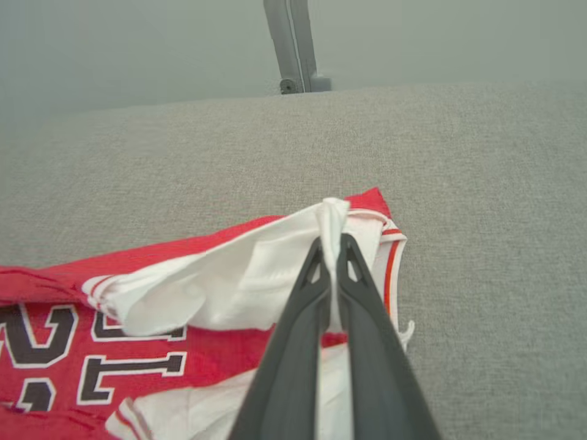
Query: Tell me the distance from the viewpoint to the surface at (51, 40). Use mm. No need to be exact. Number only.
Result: 622
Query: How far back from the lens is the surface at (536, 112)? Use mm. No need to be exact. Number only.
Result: 258
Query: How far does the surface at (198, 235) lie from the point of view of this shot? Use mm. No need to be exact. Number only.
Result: 225
